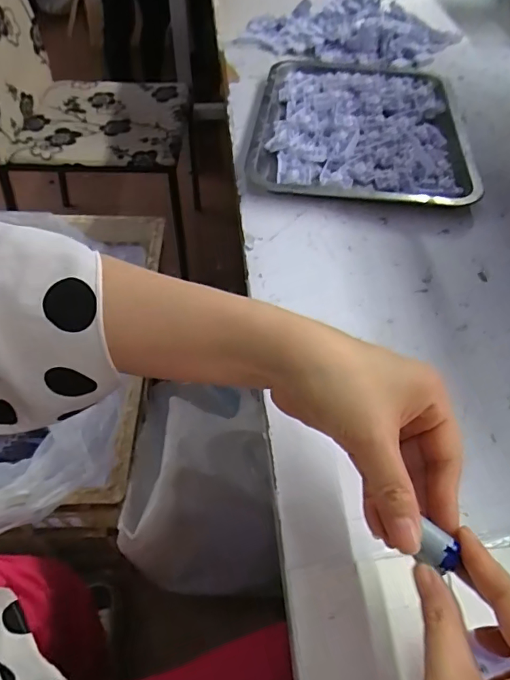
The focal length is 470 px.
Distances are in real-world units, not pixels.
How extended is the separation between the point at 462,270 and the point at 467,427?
18.2 centimetres

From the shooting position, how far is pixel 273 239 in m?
0.484

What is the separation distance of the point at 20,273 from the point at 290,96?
533 millimetres

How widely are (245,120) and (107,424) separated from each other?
46.2 cm

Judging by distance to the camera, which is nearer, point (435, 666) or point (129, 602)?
point (435, 666)

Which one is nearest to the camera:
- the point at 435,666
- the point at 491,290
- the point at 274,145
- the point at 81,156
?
the point at 435,666

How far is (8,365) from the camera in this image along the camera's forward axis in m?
0.288

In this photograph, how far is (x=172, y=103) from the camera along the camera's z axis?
1340 mm

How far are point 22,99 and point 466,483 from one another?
1370 millimetres

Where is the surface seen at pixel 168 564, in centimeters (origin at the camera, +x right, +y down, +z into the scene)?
(-14.0, 36.4, 76.9)

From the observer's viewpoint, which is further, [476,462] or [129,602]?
[129,602]

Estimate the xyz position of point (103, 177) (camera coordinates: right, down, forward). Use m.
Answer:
(-0.374, -0.402, 1.172)

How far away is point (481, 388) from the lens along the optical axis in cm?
37.5

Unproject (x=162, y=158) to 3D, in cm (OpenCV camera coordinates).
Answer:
(-22.3, -44.1, 115.0)

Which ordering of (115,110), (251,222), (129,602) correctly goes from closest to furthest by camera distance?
(251,222)
(129,602)
(115,110)

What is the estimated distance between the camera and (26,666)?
372 mm

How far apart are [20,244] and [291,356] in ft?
0.566

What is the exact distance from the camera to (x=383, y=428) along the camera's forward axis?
0.229 meters

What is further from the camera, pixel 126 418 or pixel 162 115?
pixel 162 115

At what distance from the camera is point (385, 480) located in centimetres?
23.4

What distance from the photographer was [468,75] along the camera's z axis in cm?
76.1

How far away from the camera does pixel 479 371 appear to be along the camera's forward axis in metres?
0.386

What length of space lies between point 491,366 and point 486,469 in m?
0.096
